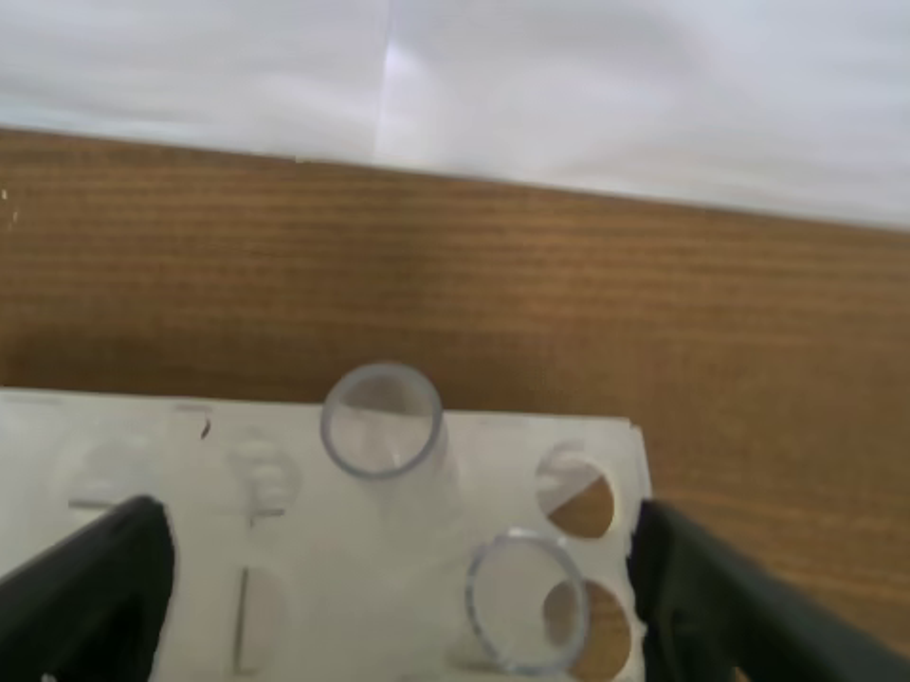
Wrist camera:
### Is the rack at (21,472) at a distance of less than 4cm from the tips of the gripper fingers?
nope

